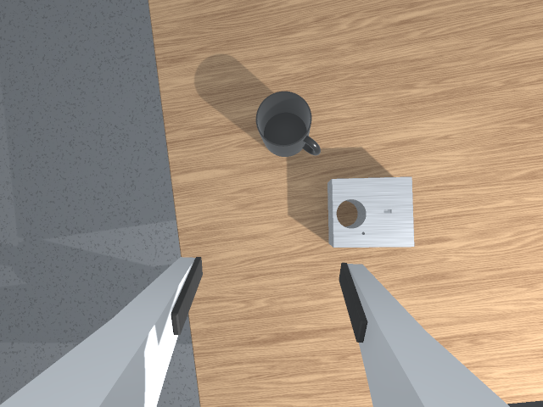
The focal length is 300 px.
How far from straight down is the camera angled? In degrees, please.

approximately 5 degrees

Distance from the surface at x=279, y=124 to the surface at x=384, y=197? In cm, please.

approximately 20.0 centimetres

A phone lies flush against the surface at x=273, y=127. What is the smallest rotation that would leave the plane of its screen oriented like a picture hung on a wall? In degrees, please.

approximately 90 degrees

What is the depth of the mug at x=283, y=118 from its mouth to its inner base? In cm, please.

approximately 7.8 centimetres

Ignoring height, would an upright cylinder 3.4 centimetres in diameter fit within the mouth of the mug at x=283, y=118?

yes

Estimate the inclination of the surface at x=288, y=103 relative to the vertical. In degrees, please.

approximately 0 degrees

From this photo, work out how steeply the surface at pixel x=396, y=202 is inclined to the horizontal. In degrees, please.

approximately 0 degrees

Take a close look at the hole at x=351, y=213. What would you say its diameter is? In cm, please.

approximately 4.1 centimetres

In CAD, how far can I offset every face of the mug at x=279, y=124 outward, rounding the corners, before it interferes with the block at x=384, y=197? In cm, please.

approximately 4.1 centimetres

